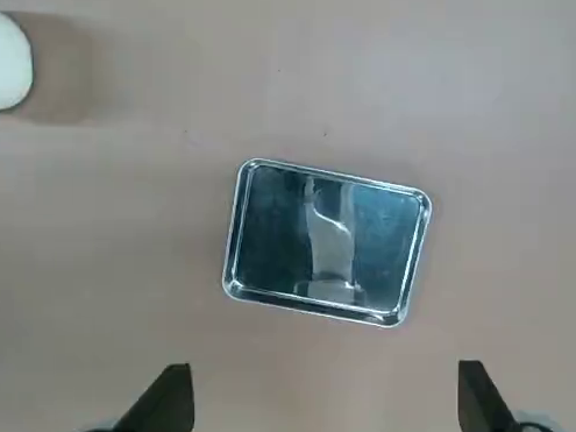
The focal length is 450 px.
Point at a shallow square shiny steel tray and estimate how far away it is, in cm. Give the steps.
Position in the image: (325, 242)
Edges: (230, 225), (416, 260)
Size in the image = sqrt((416 - 230)**2 + (260 - 225)**2) = 189 px
True size ~ 26.6 cm
Depth = focal length * true size / size in the image = 450 * 26.6 / 189 = 63.3 cm
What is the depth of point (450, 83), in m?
0.596
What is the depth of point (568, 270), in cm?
64.6
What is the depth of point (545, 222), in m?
0.633
